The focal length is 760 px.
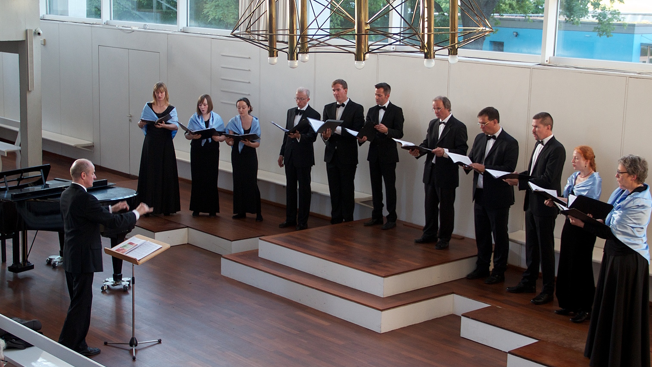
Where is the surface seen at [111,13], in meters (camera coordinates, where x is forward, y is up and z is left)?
(13.71, 3.05, 3.85)

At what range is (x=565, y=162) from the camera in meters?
7.26

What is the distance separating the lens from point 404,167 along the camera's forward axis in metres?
9.07

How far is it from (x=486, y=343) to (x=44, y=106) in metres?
11.5

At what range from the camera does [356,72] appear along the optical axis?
9457 mm

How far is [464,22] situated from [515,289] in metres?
3.44

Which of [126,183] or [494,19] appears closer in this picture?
[494,19]

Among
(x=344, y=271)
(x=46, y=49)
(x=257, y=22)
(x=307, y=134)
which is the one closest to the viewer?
(x=344, y=271)

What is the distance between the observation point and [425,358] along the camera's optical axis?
243 inches

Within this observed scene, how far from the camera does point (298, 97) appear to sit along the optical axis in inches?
352

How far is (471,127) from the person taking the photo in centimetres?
826

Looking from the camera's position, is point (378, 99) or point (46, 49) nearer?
point (378, 99)

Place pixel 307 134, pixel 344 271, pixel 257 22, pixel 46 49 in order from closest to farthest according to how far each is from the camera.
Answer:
pixel 344 271 → pixel 307 134 → pixel 257 22 → pixel 46 49

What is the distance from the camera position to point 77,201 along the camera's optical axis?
19.0 feet

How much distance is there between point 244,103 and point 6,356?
14.8 feet

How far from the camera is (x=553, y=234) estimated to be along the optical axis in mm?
6973

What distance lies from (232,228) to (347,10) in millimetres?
3380

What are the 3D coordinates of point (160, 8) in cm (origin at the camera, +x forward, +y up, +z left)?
(1268, 290, 275)

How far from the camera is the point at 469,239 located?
843cm

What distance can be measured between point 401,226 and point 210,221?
2401mm

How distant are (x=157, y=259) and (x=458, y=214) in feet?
11.3

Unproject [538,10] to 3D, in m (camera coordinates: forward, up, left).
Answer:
(8.08, 1.86, -2.29)

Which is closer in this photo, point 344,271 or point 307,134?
point 344,271
